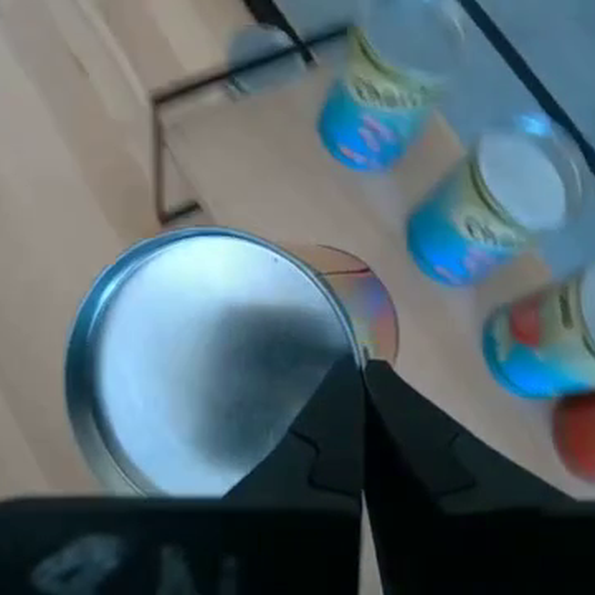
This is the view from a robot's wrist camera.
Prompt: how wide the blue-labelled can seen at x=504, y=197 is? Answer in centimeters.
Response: Best guess: 6 centimeters.

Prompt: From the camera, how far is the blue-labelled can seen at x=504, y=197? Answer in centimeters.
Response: Close to 28 centimeters.

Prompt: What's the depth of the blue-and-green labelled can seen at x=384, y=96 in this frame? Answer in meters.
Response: 0.31 meters from the camera.

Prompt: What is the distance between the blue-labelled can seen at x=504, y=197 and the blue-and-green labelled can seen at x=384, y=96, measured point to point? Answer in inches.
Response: Close to 4 inches.

